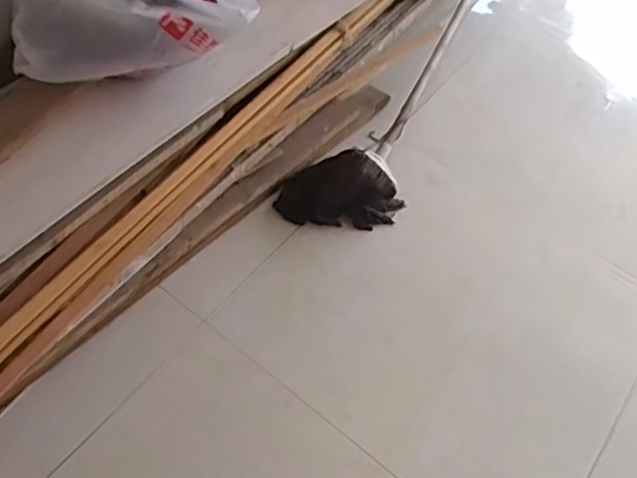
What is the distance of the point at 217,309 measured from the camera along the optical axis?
4.791 ft

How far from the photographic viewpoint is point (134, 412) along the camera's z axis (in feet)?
4.309

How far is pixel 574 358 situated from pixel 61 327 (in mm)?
1118

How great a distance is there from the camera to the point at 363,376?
1.452 meters

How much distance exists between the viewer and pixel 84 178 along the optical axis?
1074 mm

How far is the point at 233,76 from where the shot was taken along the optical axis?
1.332 m

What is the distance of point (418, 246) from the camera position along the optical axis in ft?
5.453

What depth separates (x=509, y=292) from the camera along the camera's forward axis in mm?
1638

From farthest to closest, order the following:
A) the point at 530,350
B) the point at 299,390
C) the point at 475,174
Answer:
the point at 475,174 → the point at 530,350 → the point at 299,390

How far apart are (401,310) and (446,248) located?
223mm

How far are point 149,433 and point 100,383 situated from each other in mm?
145

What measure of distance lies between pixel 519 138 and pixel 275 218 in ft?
2.751

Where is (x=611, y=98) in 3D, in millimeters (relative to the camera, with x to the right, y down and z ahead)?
(860, -420, 2076)

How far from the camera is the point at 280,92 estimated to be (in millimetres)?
1543

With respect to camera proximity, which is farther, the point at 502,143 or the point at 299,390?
the point at 502,143

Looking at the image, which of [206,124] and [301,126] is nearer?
[206,124]

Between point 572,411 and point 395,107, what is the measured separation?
923 mm

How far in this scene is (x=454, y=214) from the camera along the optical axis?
1.754 meters

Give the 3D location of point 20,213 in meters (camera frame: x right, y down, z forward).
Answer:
(-0.485, -0.042, 1.007)

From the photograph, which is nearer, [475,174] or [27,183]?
[27,183]

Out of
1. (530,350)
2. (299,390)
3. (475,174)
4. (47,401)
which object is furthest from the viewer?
(475,174)

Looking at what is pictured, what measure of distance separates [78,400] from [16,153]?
20.72 inches

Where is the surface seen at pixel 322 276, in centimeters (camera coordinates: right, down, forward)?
(0.6, 8.7, 156.0)
